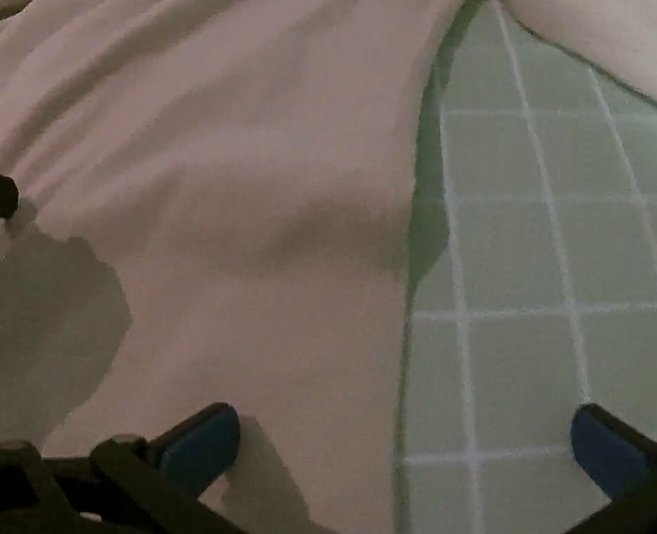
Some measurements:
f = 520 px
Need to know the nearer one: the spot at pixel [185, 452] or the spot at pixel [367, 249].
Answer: the spot at pixel [185, 452]
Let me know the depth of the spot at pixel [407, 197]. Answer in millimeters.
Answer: 189 millimeters
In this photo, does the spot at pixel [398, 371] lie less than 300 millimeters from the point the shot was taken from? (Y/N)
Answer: Y
